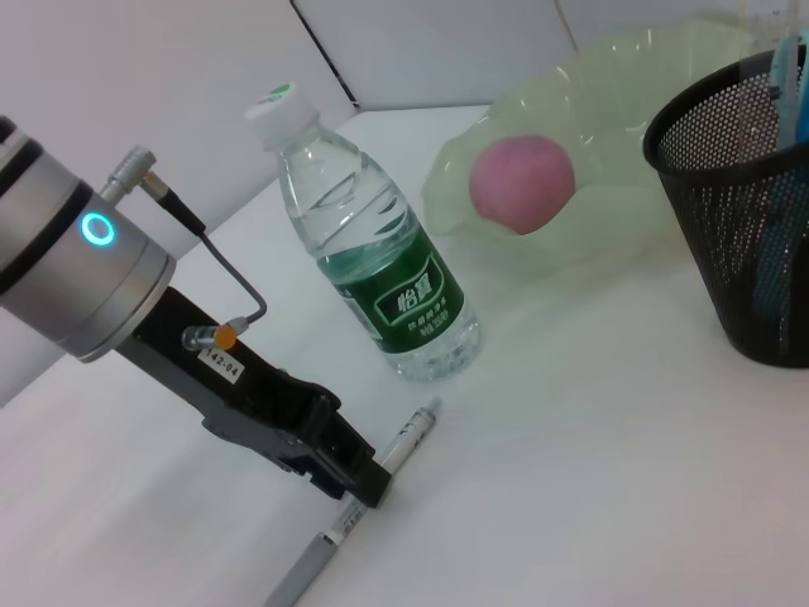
**Question:** What's the grasp width for the bottle at column 355, row 221? (in m)
**Answer:** Something like 0.057 metres.

**Question:** length the bottle at column 355, row 221 please
(in m)
**Answer:** It's about 0.180 metres long.

